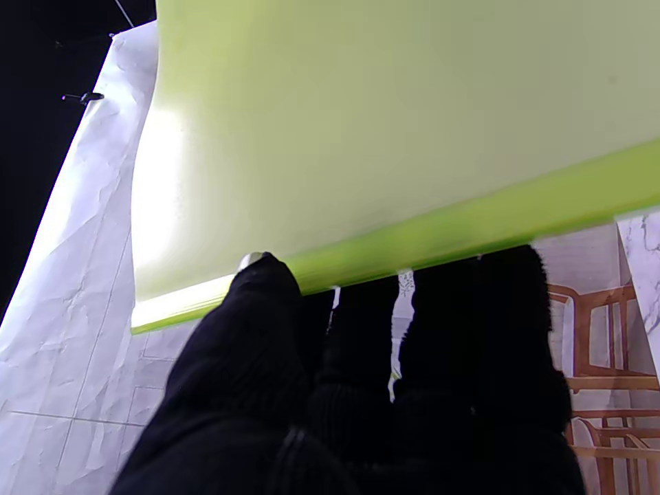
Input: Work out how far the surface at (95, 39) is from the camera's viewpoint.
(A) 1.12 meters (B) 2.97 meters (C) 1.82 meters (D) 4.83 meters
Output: (B)
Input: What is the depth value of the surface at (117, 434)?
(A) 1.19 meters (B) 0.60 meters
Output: (B)
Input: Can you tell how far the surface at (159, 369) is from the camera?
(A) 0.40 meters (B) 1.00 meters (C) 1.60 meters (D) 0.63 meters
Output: (D)
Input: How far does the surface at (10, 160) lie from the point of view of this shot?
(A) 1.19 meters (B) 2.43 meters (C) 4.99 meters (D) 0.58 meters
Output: (B)
